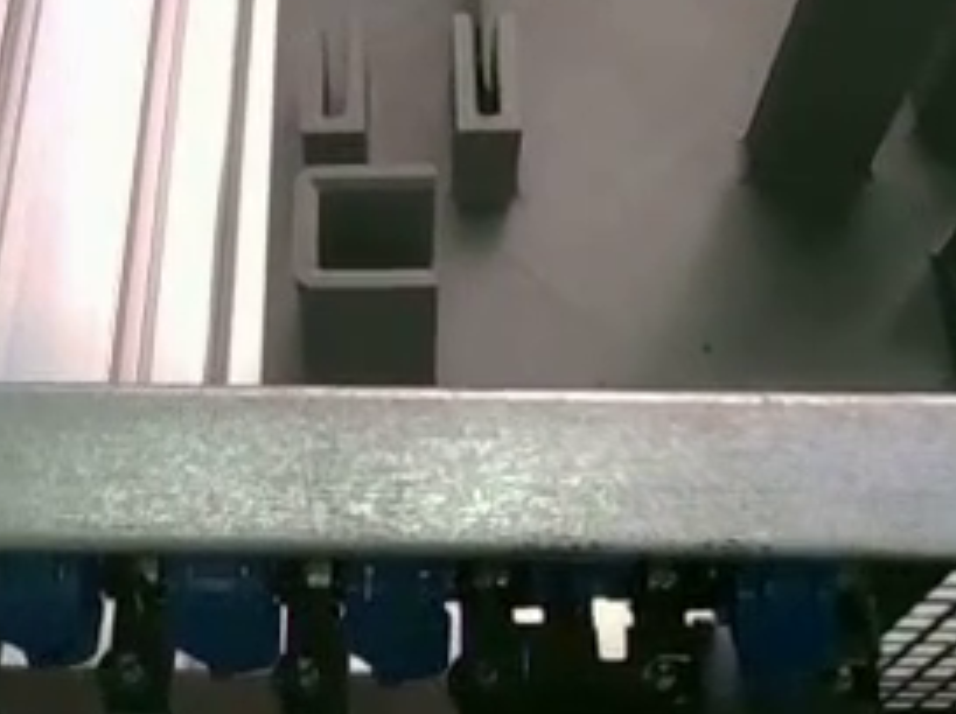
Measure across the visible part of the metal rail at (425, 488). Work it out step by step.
Actual size ≈ 1.6 cm
Endpoints: (425, 554), (427, 390)
Size in the image = √((427 - 425)² + (554 - 390)²) = 164 px
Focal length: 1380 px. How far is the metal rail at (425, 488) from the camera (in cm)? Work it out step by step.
Distance from the camera = focal length · actual size / size in the image = 1380 · 1.6 / 164 = 13.5 cm
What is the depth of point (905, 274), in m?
0.331
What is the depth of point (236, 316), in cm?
32.9
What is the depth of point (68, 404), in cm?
12.7
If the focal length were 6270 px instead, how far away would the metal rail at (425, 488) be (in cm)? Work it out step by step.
Distance from the camera = focal length · actual size / size in the image = 6270 · 1.6 / 164 = 61.2 cm
